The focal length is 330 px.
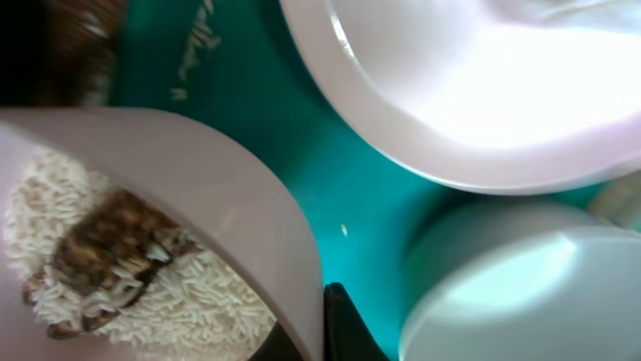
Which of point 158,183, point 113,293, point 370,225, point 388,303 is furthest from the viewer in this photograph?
point 388,303

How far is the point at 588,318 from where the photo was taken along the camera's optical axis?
166 millimetres

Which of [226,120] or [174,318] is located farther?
[226,120]

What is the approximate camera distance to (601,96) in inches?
5.06

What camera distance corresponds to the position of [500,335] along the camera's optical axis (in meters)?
0.190

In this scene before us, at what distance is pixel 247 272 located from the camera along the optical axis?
6.2 centimetres

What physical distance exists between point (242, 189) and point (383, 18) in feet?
0.259

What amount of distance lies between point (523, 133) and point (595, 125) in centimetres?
2.8

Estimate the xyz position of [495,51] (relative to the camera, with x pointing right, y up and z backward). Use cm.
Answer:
(6.5, 4.9, -12.1)

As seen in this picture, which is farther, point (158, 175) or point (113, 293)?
point (113, 293)

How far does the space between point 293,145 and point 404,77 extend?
0.174 ft

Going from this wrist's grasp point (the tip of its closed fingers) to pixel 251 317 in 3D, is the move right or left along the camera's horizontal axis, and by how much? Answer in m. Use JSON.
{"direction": "left", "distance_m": 0.021}

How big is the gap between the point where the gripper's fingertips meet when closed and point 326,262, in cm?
8.1

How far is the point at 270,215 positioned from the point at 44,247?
7.3 centimetres

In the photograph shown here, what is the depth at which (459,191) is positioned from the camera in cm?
15.7

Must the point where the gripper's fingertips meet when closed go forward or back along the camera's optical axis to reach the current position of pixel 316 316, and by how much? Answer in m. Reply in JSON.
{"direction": "back", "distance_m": 0.021}

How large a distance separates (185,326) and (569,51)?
16.9cm

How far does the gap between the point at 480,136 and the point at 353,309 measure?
98 millimetres

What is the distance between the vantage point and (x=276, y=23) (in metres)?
0.117

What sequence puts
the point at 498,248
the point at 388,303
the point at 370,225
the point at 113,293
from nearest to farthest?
the point at 113,293 < the point at 498,248 < the point at 370,225 < the point at 388,303

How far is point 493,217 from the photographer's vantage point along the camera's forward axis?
0.446 ft

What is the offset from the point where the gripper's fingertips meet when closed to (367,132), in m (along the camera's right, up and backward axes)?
(0.018, 0.052, -0.025)

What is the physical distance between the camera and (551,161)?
0.439 feet

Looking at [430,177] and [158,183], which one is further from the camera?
[430,177]

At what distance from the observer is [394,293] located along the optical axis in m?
0.190

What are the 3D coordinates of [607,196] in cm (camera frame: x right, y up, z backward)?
(13.9, -0.7, -15.6)

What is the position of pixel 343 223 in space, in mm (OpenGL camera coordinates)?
(11, -21, -163)
